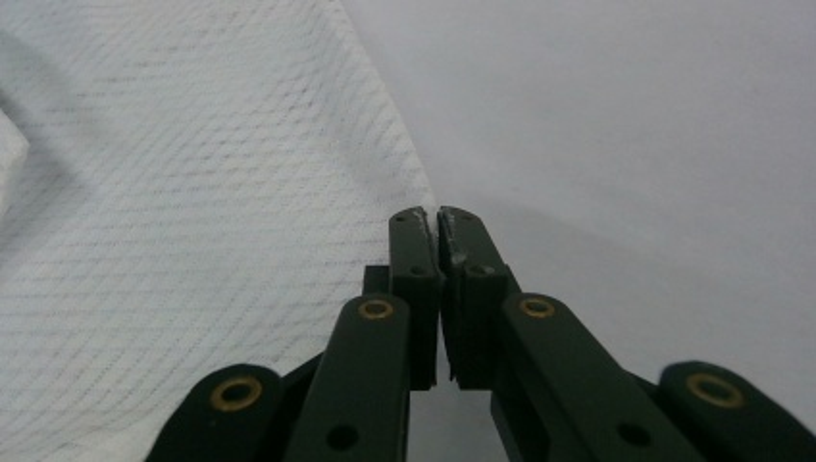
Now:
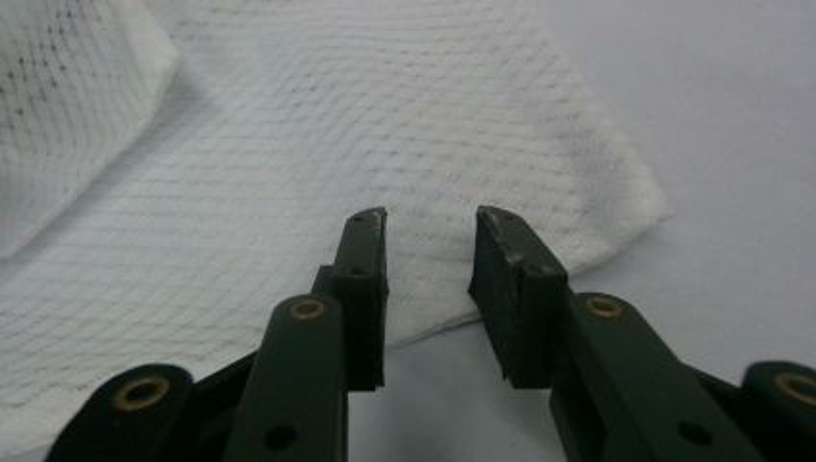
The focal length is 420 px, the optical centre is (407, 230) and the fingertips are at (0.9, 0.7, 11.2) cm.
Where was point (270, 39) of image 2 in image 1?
[149, 105]
